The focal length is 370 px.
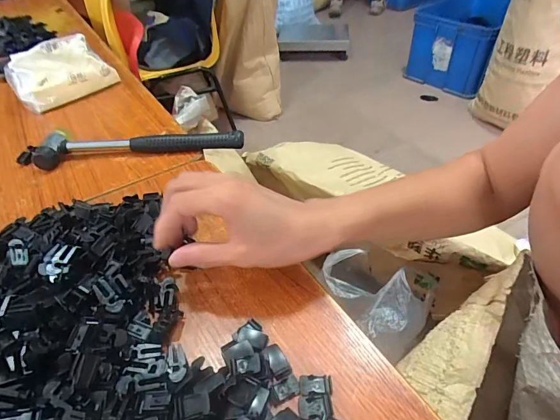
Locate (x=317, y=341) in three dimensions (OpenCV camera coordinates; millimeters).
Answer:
(26, 93, 253)

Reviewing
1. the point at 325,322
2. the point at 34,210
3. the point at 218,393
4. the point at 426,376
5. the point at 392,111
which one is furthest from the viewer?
the point at 392,111

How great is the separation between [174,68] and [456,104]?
1247mm

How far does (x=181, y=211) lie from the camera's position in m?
0.249

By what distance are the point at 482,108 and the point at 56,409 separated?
1.753 metres

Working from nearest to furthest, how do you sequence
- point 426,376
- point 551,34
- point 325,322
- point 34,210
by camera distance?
point 325,322, point 426,376, point 34,210, point 551,34

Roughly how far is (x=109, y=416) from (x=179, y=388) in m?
0.041

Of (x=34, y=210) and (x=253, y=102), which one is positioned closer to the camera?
(x=34, y=210)

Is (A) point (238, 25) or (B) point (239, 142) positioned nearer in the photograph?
(B) point (239, 142)

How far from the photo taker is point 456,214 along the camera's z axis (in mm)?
314

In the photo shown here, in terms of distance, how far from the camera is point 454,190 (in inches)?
12.63

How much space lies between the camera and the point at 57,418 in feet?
0.652

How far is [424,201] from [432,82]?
176.3 centimetres

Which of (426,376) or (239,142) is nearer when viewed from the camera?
(426,376)

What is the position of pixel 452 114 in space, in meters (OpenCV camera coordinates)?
(0.787, -0.433, 1.700)

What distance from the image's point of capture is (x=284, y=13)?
244.5 cm

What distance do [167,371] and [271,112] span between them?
1557 millimetres

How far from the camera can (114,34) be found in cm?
85.3

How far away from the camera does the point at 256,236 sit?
24.7 cm

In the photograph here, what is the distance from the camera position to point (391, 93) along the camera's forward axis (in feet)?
6.199

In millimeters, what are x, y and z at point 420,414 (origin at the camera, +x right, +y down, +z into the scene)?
(85, 124, 215)

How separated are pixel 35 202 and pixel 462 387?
1.456 feet

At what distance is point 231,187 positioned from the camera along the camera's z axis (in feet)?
0.796
